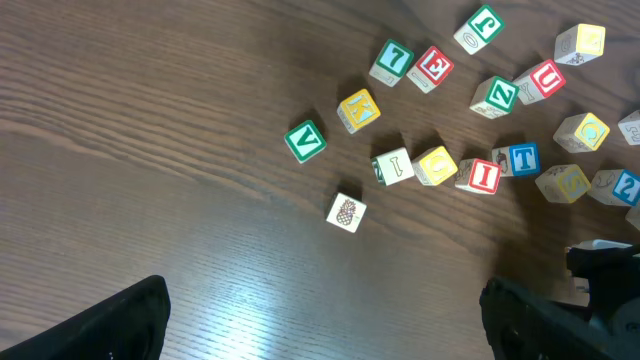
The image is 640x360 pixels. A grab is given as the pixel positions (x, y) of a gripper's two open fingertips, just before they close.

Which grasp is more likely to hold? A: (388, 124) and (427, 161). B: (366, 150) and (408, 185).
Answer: B

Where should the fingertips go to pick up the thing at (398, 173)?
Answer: [[379, 136], [399, 197]]

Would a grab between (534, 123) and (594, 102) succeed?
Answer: No

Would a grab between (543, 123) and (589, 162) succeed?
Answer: Yes

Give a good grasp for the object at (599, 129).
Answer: [[548, 124], [590, 156]]

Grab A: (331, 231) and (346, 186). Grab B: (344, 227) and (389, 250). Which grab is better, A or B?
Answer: A

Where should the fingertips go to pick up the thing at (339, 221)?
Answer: [[319, 200], [366, 221]]

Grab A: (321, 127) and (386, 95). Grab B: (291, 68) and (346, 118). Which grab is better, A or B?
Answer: A

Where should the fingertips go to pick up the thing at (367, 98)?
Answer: [[334, 127], [377, 101]]

